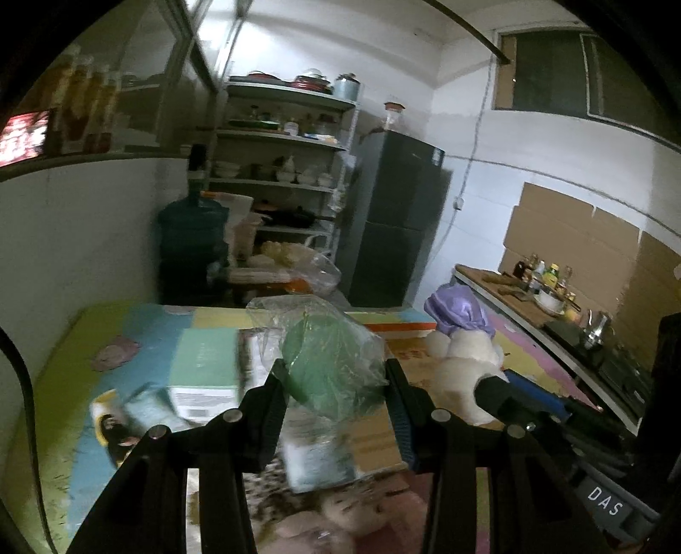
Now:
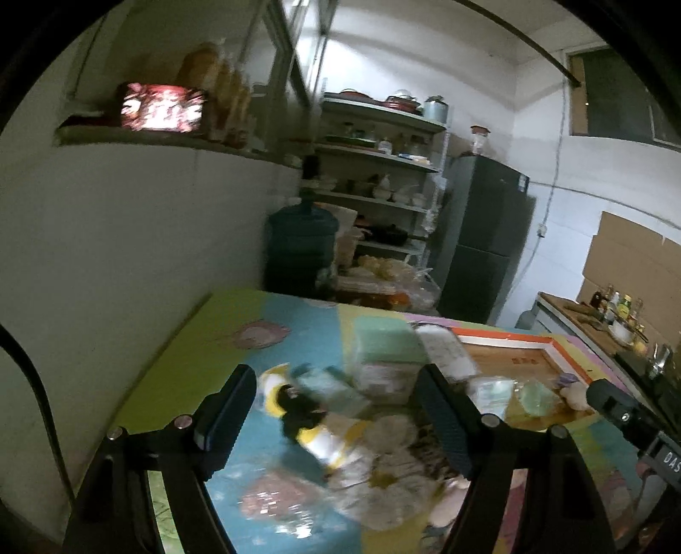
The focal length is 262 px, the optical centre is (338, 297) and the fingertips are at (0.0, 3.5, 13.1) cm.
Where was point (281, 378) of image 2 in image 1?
[103, 407]
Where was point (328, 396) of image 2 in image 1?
[147, 424]
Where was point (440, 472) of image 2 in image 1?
[264, 512]
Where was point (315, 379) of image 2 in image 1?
[141, 404]
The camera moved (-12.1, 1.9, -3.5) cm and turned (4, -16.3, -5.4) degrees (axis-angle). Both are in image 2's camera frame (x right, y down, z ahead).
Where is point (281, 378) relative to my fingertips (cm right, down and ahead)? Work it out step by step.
In image 1: (103, 407)
Lens distortion: too large to triangulate
Estimated depth: about 23.3 cm
Right of the camera: about -5.3 cm
Down from the camera: about 7.6 cm
Offset = (right, down, depth) - fingertips = (-5.3, 7.6, 23.3) - (0.0, 3.5, 13.1) = (-5.3, 4.1, 10.2) cm
Between the fingers? no
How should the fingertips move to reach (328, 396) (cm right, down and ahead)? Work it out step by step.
In image 1: (147, 424)
Lens distortion: too large to triangulate
Estimated depth: about 24.4 cm
Right of the camera: about -1.0 cm
Down from the camera: about 9.7 cm
Offset = (right, down, depth) - fingertips = (-1.0, 9.7, 24.4) - (0.0, 3.5, 13.1) = (-1.0, 6.2, 11.3) cm
Between the fingers? no
